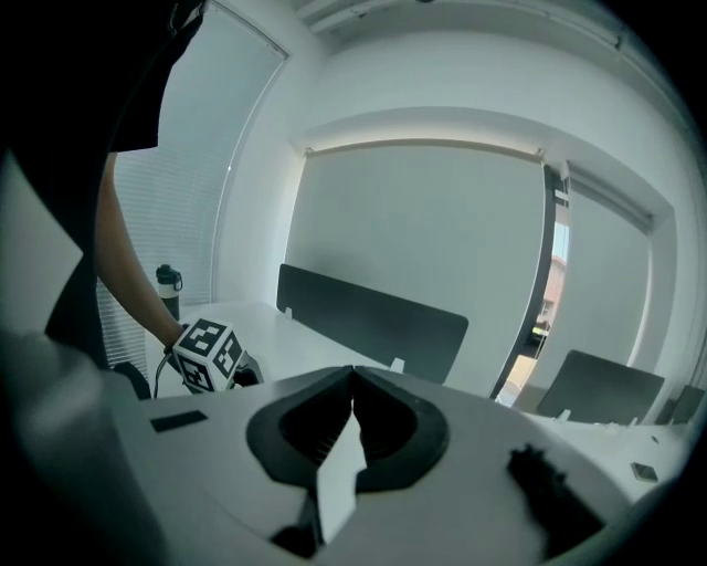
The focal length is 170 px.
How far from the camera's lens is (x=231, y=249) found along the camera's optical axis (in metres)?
0.755

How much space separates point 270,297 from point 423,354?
3.077 feet

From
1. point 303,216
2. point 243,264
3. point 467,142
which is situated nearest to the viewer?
point 467,142

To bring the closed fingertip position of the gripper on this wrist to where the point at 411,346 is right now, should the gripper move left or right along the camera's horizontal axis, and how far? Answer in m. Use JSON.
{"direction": "right", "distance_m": 0.191}

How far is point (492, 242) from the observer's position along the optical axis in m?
0.537

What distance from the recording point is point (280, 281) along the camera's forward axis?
786mm

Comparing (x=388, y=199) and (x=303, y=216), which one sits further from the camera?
(x=303, y=216)

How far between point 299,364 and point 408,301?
0.394 metres

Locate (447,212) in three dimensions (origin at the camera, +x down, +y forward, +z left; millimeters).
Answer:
(-275, 603, -380)

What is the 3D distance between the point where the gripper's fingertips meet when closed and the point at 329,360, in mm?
481

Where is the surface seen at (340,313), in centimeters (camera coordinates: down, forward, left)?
(12.7, 62.7, 5.3)

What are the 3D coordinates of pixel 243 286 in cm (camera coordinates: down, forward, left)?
(3.8, 85.2, 63.6)

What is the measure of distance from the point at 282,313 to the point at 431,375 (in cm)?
70.7

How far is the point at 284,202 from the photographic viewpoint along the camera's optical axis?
0.935 metres

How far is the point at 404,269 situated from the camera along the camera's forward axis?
2.278 feet

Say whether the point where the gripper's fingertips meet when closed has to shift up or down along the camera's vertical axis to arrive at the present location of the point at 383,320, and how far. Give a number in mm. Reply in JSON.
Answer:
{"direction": "down", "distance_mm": 81}

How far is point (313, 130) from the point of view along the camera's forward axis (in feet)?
2.380

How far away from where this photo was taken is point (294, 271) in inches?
28.90

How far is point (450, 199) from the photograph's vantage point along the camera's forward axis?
0.594 metres

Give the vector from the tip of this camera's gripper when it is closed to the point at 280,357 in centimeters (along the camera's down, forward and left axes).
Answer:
(19.4, 37.3, 23.1)

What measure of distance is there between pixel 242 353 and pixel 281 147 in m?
1.116

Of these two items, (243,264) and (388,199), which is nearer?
(388,199)

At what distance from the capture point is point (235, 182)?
2.221 ft

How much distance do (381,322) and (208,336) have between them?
481 millimetres

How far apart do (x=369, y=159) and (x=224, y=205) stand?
0.765m

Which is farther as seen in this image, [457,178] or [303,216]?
[303,216]

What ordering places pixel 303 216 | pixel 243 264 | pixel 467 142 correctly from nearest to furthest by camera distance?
pixel 467 142
pixel 243 264
pixel 303 216
